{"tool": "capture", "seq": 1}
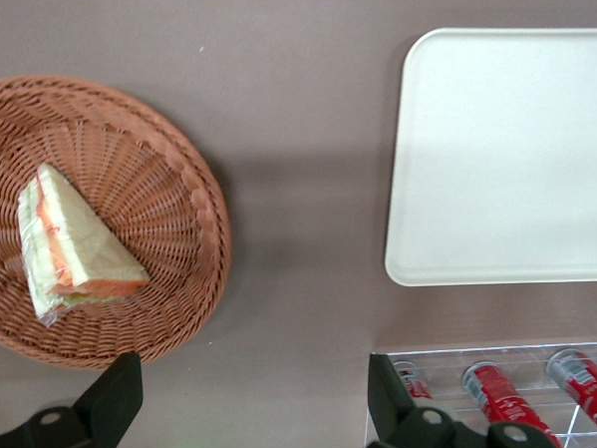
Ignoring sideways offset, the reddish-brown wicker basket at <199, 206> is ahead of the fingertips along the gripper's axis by 231 mm.
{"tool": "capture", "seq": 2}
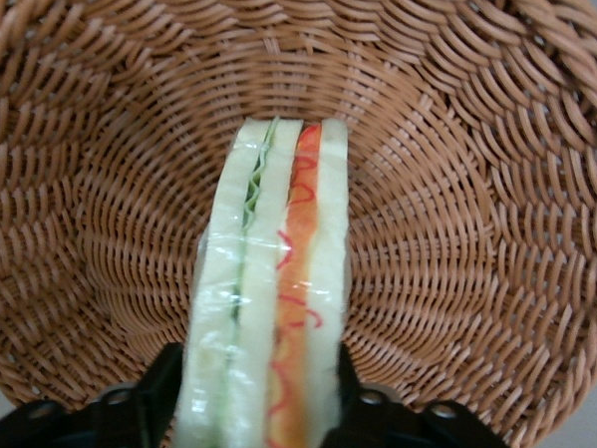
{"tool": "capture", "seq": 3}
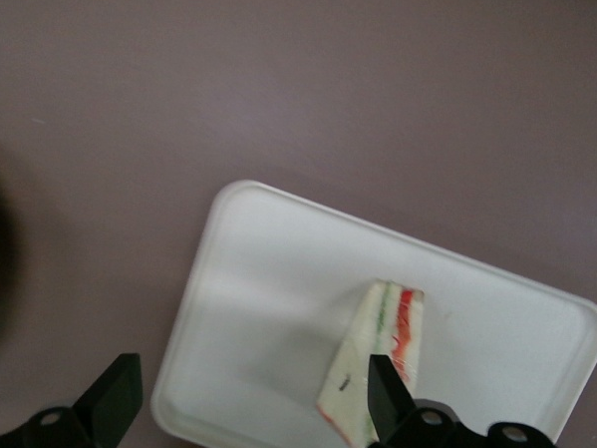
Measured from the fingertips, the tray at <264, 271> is 200 mm away.
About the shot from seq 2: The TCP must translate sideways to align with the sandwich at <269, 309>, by 6 mm to the right.
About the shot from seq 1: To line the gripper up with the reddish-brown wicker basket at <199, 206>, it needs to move 74 mm to the left.
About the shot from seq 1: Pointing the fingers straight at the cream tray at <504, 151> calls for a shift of 241 mm to the right and 99 mm up.
